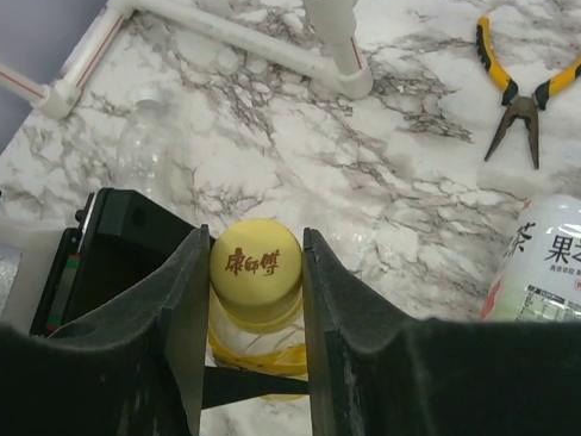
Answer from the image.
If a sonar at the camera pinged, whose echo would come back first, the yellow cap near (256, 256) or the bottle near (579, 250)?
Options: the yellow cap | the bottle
the yellow cap
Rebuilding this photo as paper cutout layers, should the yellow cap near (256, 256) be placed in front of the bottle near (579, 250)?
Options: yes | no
yes
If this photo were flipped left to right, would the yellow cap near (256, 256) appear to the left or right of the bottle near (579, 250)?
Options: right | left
right
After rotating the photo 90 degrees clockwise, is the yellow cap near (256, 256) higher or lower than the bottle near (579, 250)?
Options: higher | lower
higher
